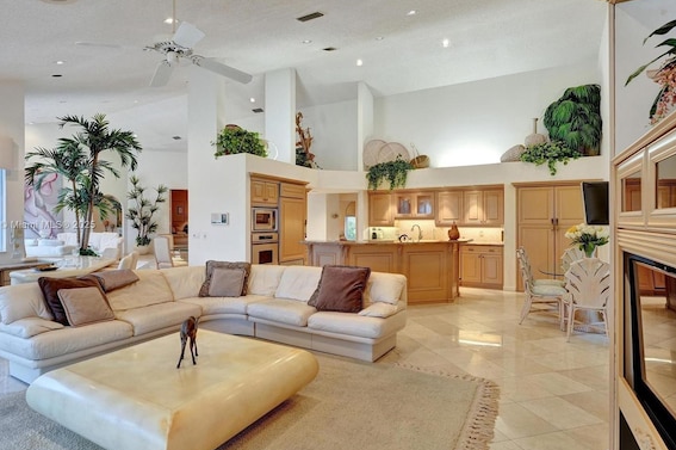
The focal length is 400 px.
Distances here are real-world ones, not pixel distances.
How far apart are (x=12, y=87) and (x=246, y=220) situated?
4.11 m

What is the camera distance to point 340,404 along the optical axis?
2996mm

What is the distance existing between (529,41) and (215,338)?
7146 mm

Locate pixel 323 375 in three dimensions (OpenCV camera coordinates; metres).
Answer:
(-0.13, 1.33, 3.53)

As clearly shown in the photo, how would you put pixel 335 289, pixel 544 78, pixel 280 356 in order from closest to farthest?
pixel 280 356, pixel 335 289, pixel 544 78

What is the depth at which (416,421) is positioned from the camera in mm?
2751

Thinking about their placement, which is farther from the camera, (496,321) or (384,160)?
(384,160)

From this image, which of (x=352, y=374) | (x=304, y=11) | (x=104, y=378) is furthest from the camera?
(x=304, y=11)

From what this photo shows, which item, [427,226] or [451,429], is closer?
[451,429]

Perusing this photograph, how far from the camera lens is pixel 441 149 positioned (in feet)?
29.5

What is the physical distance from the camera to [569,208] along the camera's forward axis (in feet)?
24.4

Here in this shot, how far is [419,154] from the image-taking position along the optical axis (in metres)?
9.21

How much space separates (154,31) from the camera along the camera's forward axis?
4921 millimetres

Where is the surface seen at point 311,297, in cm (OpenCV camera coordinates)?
(-30, 82, 445)

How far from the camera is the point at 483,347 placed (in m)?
4.39

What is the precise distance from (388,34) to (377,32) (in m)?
0.23

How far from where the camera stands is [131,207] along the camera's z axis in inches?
518

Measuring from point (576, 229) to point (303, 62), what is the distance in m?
5.44

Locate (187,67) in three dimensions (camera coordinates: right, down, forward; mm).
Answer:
(-2587, -2703, 6749)

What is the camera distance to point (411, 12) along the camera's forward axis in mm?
5525

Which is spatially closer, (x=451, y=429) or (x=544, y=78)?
(x=451, y=429)

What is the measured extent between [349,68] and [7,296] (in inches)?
270

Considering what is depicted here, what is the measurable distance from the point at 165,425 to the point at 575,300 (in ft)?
14.9
